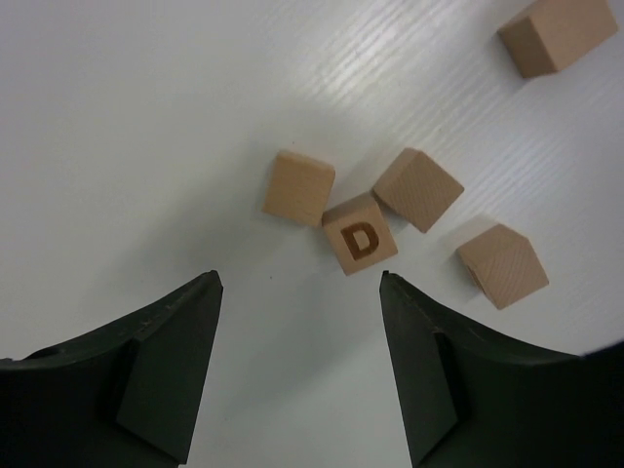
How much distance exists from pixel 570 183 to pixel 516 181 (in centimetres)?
3.1

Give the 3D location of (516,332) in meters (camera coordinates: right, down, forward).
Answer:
(0.127, 0.062, 0.239)

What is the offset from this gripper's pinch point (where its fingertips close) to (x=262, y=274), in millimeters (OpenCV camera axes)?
(-25, 5, 78)

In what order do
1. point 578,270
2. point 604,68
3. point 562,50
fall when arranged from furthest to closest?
point 578,270 → point 604,68 → point 562,50

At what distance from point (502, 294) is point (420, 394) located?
12.9cm

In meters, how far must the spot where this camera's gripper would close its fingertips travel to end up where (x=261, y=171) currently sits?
0.08

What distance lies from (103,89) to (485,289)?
0.740 feet

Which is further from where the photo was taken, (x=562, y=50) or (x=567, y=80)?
(x=567, y=80)

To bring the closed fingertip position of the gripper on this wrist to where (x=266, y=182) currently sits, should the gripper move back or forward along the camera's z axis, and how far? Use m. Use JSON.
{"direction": "forward", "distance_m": 0.062}

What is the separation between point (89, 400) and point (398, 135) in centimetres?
18.2

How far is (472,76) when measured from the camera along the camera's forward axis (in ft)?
0.64

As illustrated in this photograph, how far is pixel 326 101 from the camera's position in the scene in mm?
199

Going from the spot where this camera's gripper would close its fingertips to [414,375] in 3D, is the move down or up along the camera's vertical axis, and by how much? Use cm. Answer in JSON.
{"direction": "down", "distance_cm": 1.8}

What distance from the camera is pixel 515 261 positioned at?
7.62 inches

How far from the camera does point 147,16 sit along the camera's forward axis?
18.7 cm

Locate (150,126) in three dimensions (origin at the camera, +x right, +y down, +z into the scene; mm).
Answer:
(-88, -58, 202)

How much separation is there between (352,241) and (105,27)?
0.535 ft

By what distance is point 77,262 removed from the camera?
0.23 metres

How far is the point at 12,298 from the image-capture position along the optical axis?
9.13 inches

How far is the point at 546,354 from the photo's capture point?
6.9 centimetres

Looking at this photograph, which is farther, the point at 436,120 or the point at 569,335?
the point at 569,335

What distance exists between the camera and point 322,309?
234mm

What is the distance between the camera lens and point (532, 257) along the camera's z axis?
19.3 cm

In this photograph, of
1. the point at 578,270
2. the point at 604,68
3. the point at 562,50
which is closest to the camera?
the point at 562,50

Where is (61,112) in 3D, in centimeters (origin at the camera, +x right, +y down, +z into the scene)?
(-13.4, -6.5, 20.0)

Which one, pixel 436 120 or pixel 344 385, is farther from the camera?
pixel 344 385

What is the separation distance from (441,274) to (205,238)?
140 millimetres
